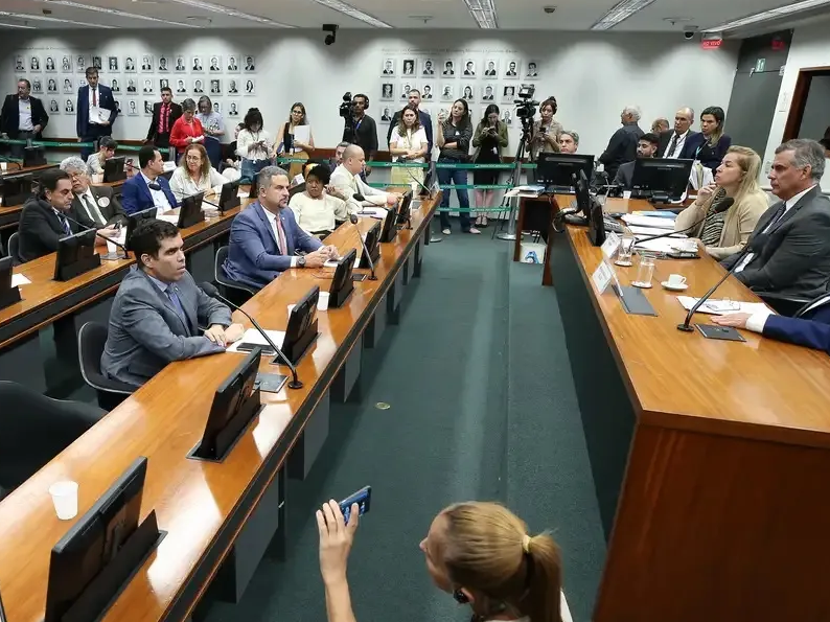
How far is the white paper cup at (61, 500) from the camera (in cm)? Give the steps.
Edges: (63, 480), (63, 520)
True span ≈ 9.9 cm
Span in the image = 520 - 480 = 40 px
Focal length ≈ 660 px
Depth = focal length * true span / span in the image = 660 * 9.9 / 40 = 163.3 cm
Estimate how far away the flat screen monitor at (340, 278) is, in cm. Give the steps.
Edges: (354, 248), (330, 308)
True span ≈ 32.0 cm
Span in the image = sqrt((354 - 330)^2 + (308 - 248)^2) = 65 px
Depth = focal length * true span / span in the image = 660 * 32.0 / 65 = 324.9 cm
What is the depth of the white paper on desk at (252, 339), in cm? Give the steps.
Edges: (227, 348), (283, 344)
True span ≈ 23.7 cm
Span in the image = sqrt((283 - 227)^2 + (348 - 344)^2) = 56 px
Depth = focal length * true span / span in the image = 660 * 23.7 / 56 = 279.3 cm
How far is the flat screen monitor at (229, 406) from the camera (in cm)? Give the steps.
Edges: (260, 361), (189, 454)
True span ≈ 34.2 cm
Span in the image = sqrt((260 - 189)^2 + (454 - 361)^2) = 117 px
Depth = focal length * true span / span in the image = 660 * 34.2 / 117 = 192.9 cm
